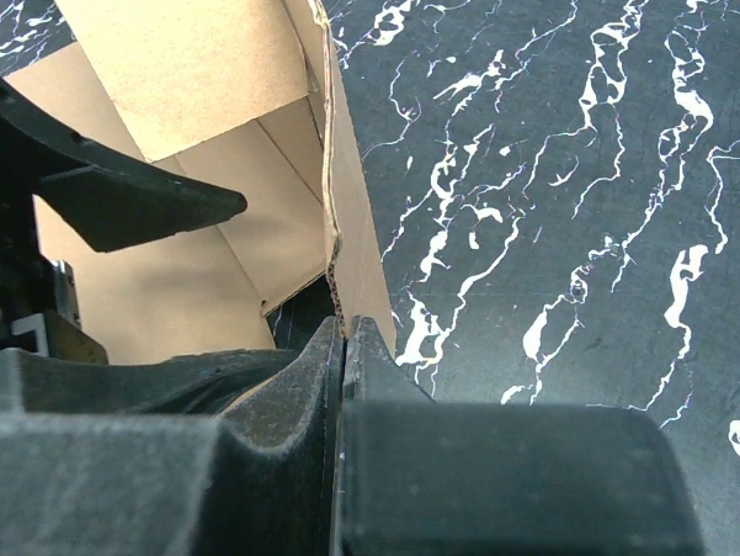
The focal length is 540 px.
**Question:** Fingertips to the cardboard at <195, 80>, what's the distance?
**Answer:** 0.082m.

